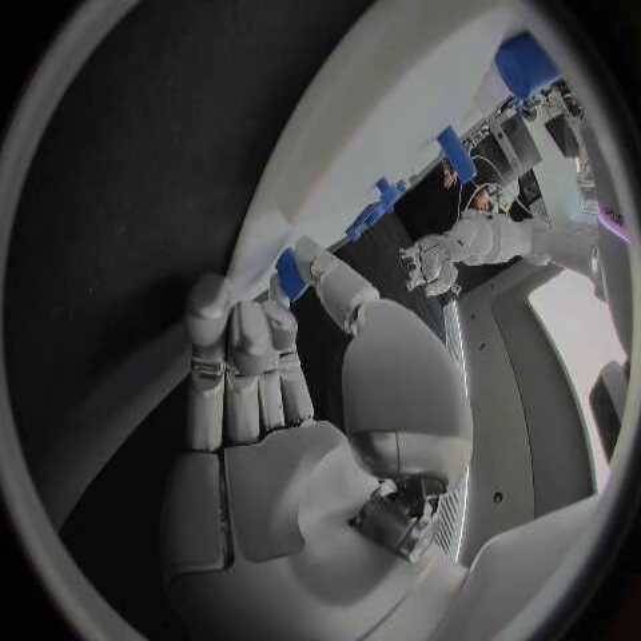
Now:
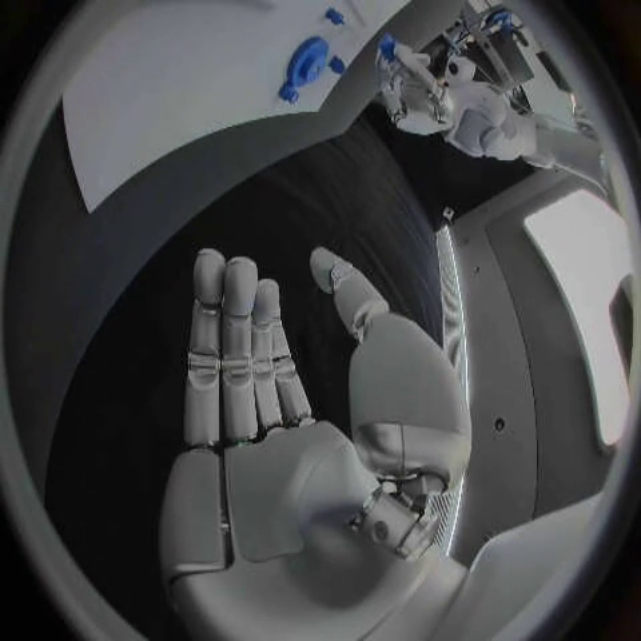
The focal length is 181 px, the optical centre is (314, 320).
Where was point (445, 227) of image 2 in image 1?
[453, 302]
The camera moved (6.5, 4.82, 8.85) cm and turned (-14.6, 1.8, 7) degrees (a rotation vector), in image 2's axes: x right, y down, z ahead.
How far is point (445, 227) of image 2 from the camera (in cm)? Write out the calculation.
In image 1: (453, 302)
Lens distortion: too large to triangulate
Depth ~ 247.5 cm
